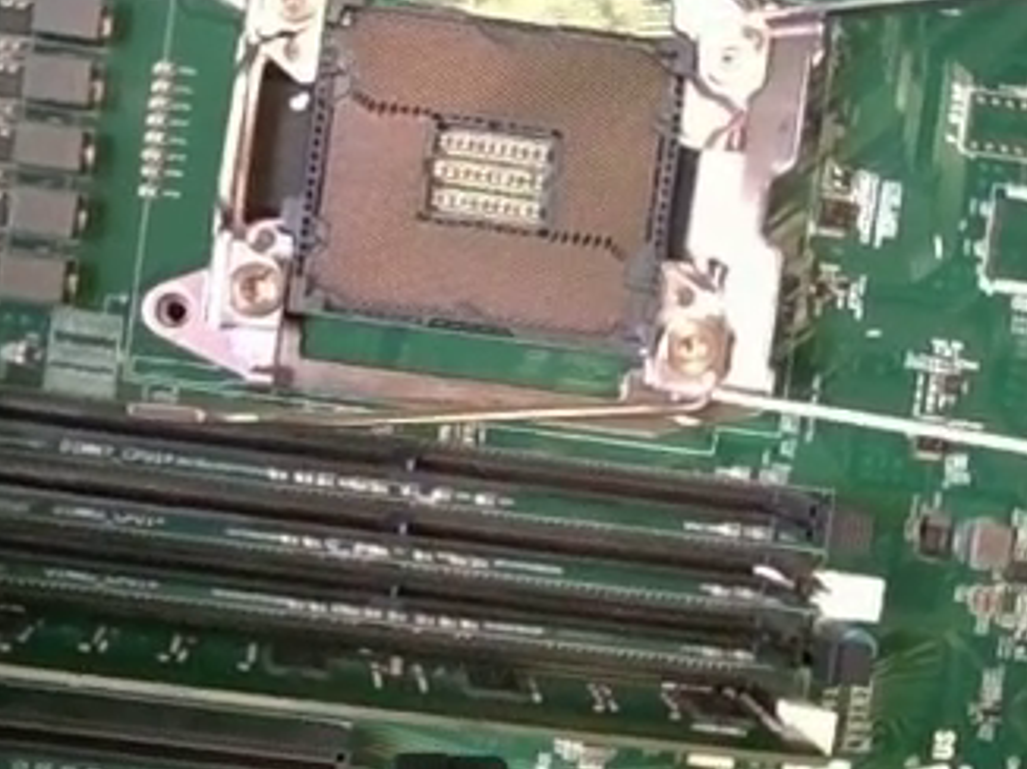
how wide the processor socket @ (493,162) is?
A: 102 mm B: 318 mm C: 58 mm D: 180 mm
C

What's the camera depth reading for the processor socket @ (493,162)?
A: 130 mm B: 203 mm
B

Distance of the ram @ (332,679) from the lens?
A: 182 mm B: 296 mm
A

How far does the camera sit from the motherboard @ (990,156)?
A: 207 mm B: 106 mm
A

